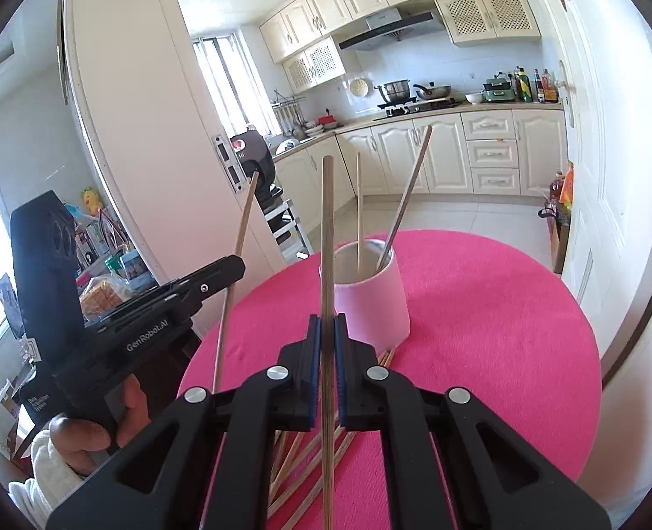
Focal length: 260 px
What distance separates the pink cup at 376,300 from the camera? about 251 millimeters
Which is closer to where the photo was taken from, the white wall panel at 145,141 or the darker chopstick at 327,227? the darker chopstick
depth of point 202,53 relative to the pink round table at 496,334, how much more about 1574 millimeters
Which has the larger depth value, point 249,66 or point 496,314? point 249,66
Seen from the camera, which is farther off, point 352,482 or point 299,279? point 299,279
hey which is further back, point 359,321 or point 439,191 point 439,191
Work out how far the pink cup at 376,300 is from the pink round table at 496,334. about 151 millimeters
